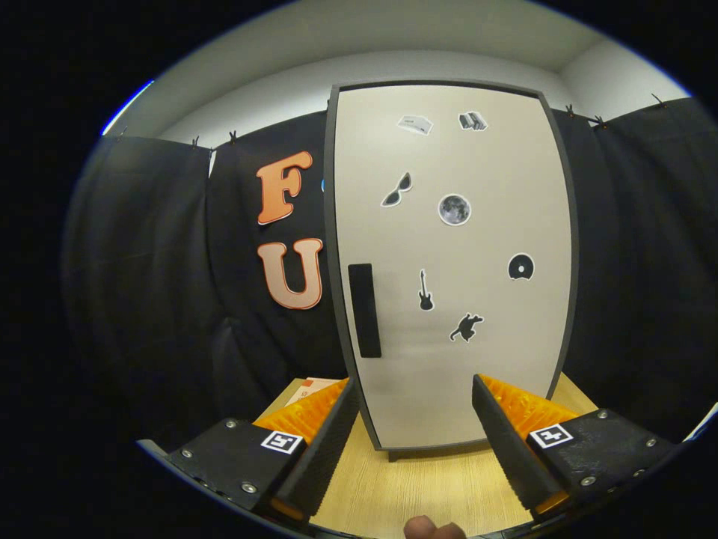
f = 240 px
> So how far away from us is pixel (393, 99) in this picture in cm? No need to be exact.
27 cm
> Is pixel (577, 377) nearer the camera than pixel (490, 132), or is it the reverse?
Pixel (490, 132)
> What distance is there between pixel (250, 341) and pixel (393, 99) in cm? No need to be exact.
102 cm
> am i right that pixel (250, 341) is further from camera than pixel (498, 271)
Yes
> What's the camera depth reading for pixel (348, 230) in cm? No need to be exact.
31 cm
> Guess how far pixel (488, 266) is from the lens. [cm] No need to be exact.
28 cm
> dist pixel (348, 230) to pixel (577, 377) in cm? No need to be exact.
124 cm
